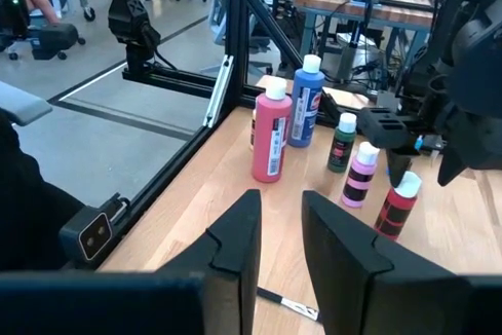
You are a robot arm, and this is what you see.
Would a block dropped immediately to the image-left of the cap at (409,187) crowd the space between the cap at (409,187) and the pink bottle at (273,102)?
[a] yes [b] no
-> a
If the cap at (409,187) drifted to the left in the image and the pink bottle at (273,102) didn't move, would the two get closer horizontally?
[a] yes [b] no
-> a
